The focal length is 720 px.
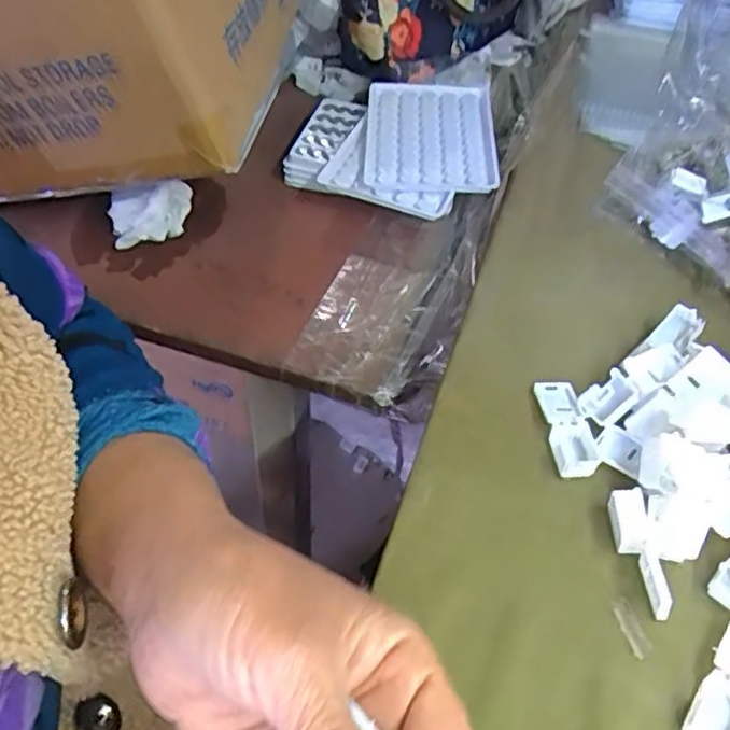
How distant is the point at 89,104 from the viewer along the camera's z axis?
0.408 meters

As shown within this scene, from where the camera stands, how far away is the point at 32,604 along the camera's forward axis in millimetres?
236

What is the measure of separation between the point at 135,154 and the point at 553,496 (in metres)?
0.309

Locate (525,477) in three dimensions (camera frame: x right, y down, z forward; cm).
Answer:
(7.7, 5.4, 34.4)

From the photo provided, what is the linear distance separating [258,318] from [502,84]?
31.6cm

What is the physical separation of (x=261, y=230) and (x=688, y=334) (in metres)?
0.295

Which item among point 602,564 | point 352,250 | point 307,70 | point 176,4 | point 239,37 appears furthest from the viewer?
point 307,70

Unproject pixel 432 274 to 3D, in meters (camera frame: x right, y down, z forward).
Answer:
(0.045, -0.061, 0.485)

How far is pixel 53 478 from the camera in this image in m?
0.261

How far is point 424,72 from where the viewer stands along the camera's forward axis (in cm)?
57.8

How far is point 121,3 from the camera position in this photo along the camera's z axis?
0.365m

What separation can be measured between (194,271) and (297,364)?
0.346 ft

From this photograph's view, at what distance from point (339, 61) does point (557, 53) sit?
19.3 centimetres

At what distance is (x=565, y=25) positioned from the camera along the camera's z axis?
667 mm

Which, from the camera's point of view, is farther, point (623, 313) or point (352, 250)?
point (352, 250)

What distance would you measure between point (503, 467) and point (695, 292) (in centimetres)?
16.9

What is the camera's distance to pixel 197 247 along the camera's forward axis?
49.6 centimetres

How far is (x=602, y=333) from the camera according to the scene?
1.324 feet

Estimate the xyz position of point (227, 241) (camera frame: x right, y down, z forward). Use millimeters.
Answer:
(-96, -86, 504)

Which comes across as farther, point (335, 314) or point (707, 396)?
point (335, 314)

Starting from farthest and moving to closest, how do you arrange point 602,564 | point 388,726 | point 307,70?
point 307,70
point 602,564
point 388,726

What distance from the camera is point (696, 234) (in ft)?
1.371

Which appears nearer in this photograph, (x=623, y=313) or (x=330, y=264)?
(x=623, y=313)
